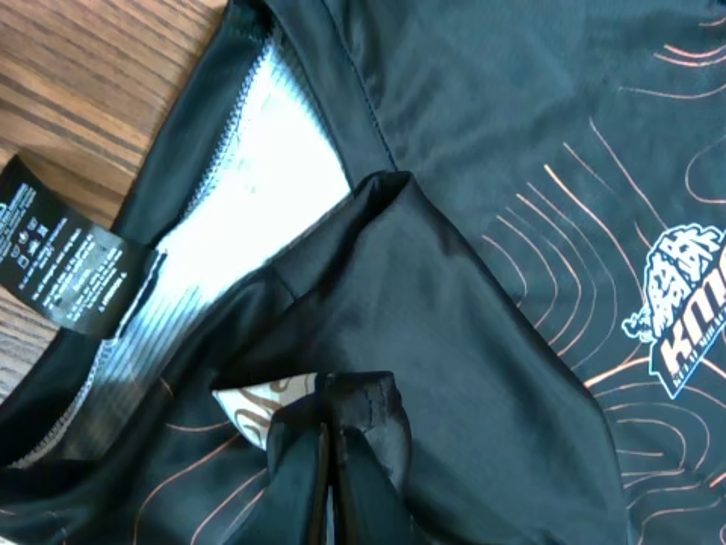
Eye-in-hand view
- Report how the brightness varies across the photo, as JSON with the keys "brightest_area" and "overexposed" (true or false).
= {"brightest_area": "the pale, shiny fabric left of center", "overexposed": true}
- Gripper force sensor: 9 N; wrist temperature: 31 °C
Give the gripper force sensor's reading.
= The gripper force sensor reads 9 N.
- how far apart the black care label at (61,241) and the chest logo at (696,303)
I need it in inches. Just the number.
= 9.6
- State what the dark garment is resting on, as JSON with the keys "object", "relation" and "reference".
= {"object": "dark garment", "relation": "on", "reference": "wooden surface"}
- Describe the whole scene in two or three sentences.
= A dark garment with thin orange and pale contour-like lines lies on a wooden surface with visible grain. A logo with white lettering is printed on the right, and a tag and a pale, shiny area of fabric are on the left. Dark gripper fingers reach in from the bottom edge, at a bunched piece of the fabric.
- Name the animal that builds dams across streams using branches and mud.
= The beaver builds dams across streams using branches and mud.
